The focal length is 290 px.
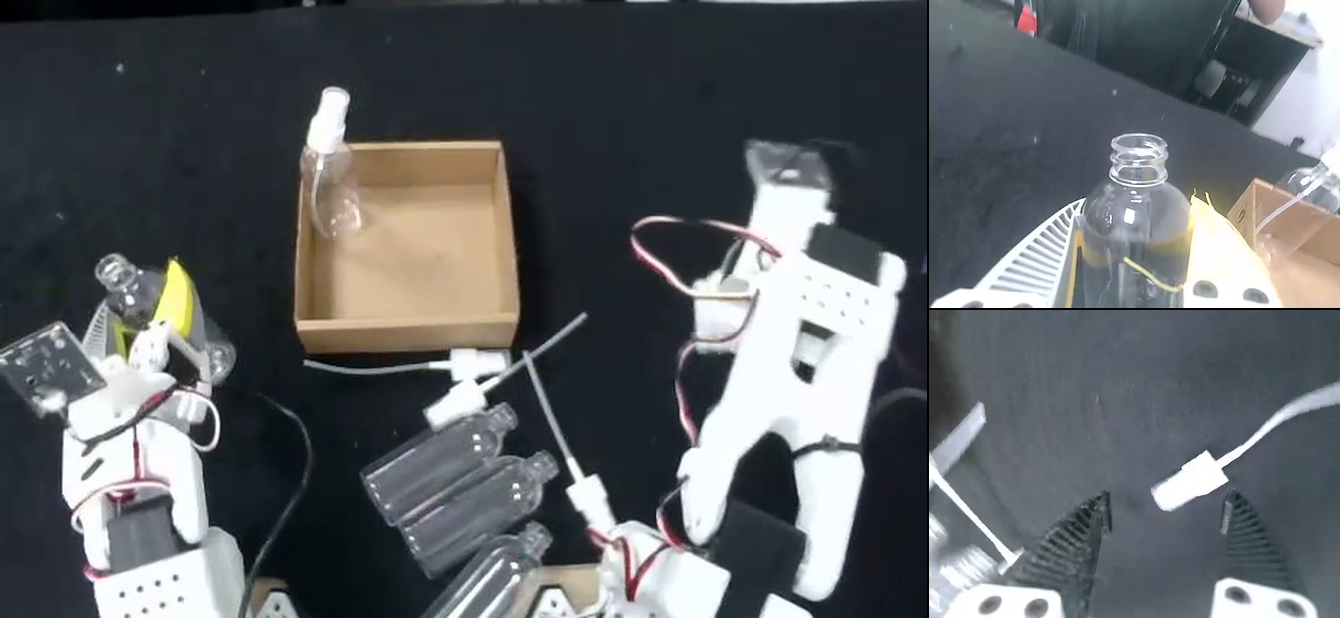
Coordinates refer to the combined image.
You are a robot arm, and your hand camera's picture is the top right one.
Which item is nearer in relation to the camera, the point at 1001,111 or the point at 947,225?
the point at 947,225

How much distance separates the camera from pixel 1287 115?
152.3 centimetres

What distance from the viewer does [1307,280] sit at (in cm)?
26.5

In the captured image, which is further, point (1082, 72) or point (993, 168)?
point (1082, 72)

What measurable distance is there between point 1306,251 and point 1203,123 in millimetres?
197

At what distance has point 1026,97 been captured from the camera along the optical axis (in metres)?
0.342

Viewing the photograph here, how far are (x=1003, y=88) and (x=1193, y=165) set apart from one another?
0.239 m

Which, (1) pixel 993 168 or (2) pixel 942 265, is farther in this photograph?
(1) pixel 993 168

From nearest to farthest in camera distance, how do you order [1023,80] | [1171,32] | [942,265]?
[942,265] < [1023,80] < [1171,32]

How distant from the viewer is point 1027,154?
0.280m

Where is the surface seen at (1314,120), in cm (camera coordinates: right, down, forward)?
(91.0, -14.6, 142.2)

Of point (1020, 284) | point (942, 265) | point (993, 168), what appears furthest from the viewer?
point (993, 168)

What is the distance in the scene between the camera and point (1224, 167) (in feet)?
1.154

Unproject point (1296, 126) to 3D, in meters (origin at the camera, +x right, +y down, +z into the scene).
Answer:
(0.864, -0.121, 1.495)

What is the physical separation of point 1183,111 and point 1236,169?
11.3 cm

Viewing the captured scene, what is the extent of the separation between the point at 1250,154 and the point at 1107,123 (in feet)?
0.636

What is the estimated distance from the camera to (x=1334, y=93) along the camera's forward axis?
133.0cm

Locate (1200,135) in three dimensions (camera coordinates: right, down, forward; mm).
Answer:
(97, -20, 388)

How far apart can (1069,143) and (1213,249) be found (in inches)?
9.26

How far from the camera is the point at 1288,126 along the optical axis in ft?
5.014

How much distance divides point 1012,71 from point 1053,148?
14.2 cm

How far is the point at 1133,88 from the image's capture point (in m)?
0.426

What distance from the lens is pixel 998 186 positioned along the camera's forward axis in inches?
9.68
